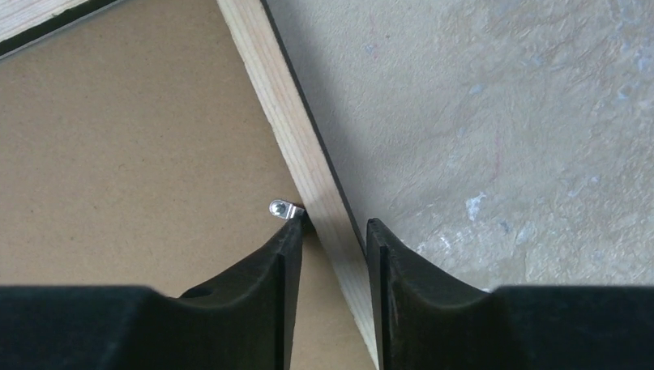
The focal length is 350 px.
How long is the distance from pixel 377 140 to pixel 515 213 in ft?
0.236

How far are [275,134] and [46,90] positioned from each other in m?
0.106

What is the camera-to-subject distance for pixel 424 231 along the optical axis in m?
0.161

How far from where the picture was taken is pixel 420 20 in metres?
0.145

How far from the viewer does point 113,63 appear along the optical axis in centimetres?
15.2

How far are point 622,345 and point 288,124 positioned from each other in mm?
124

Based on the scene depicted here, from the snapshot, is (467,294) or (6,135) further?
(6,135)

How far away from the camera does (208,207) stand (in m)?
0.162

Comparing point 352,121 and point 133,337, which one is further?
point 352,121

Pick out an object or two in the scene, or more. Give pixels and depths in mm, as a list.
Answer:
- metal clip (281, 209): 159 mm

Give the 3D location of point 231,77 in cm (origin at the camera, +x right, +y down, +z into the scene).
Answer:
(-4.0, -4.6, 15.1)

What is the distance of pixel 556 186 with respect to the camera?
0.505 feet

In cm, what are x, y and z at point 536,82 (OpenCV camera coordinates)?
(8.9, -4.4, 14.7)

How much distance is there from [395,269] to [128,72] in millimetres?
139

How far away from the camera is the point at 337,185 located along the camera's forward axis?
0.147 metres

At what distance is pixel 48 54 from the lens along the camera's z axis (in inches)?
6.07

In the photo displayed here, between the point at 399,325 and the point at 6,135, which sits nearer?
the point at 399,325

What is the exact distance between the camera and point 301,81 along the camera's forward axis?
5.98 inches
